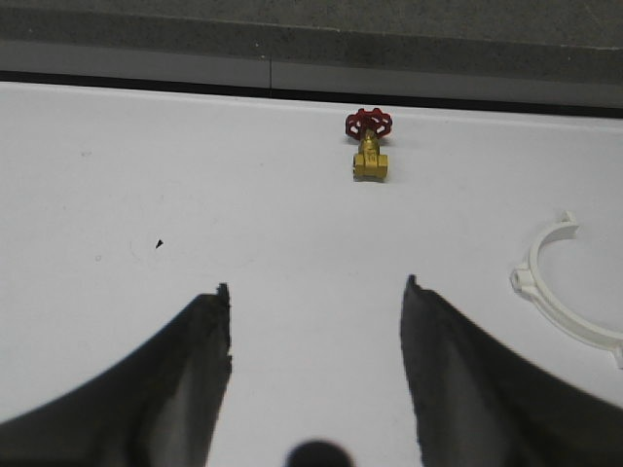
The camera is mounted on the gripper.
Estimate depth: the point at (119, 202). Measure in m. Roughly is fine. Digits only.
0.46
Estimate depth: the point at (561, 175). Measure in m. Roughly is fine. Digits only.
0.52
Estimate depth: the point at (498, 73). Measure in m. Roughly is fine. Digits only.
0.54
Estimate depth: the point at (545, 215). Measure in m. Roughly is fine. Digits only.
0.48
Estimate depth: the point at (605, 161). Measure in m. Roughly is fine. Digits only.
0.53
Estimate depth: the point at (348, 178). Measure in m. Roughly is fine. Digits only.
0.50
